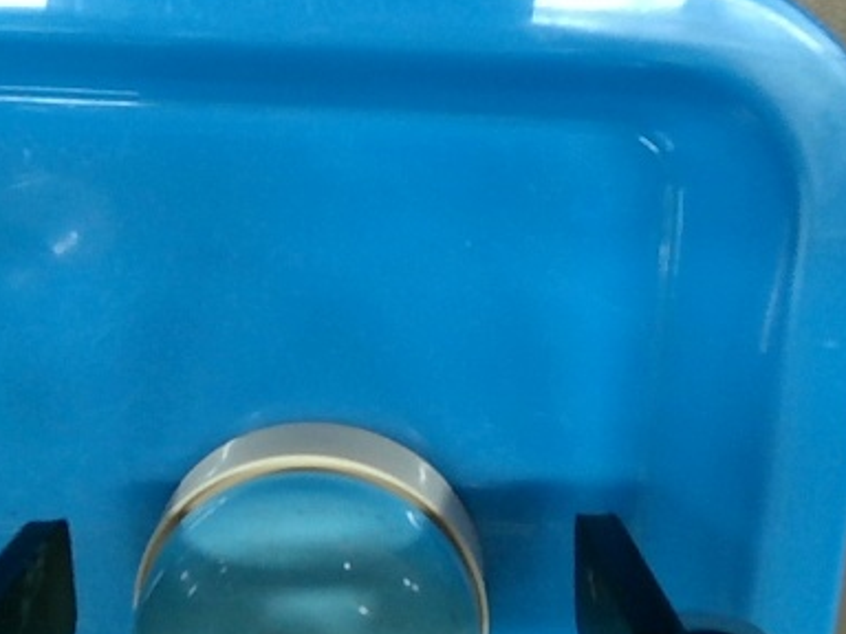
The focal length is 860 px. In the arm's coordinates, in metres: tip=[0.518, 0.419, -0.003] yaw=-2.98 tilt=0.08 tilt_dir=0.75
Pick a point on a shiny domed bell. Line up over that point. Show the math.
Shiny domed bell: at (307, 571)
Spot straight below the gripper: (323, 531)
Offset right in the picture: about 0.002 m
Offset up in the picture: about 0.010 m (measured parallel to the ground, though from here the point appears below the landing spot)
Picture right, in the arm's axes = (cos(yaw), sin(yaw)) = (cos(-2.98), sin(-2.98)) = (-0.987, -0.161)
Picture up, in the arm's axes = (-sin(yaw), cos(yaw)) = (0.161, -0.987)
Move = offset right * picture right + offset up * picture up = 0.002 * (-0.987, -0.161) + 0.010 * (0.161, -0.987) = (0.000, -0.010) m
Target = tip + move = (0.518, 0.419) + (0.000, -0.010) = (0.518, 0.409) m
Length of the move = sqrt(0.000^2 + (-0.010)^2) = 0.010 m
Lined up before moving (within 0.02 m)? 0.010 < 0.02, so yes
